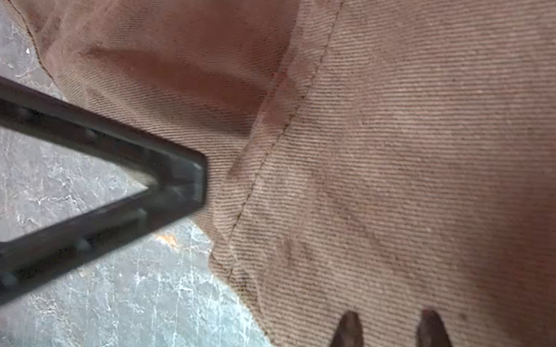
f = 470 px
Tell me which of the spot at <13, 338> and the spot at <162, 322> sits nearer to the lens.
the spot at <162, 322>
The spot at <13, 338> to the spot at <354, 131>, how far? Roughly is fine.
37 cm
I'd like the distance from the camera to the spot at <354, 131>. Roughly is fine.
14 cm
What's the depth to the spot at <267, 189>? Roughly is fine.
16 cm
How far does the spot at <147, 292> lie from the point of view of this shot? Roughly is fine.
28 cm
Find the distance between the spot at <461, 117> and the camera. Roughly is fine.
11 cm
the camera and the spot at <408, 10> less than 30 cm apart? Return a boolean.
true
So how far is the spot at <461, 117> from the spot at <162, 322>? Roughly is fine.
21 cm
